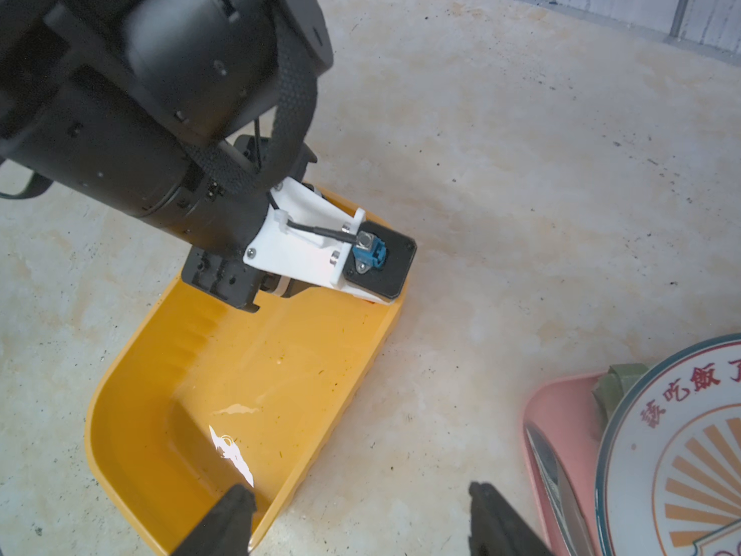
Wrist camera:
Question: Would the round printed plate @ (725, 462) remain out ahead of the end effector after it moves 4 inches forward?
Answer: No

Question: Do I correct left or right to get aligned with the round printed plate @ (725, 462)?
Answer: Right

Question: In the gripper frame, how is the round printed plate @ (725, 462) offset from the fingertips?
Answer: 8.4 inches right, then 3.2 inches down, then 3.0 inches forward

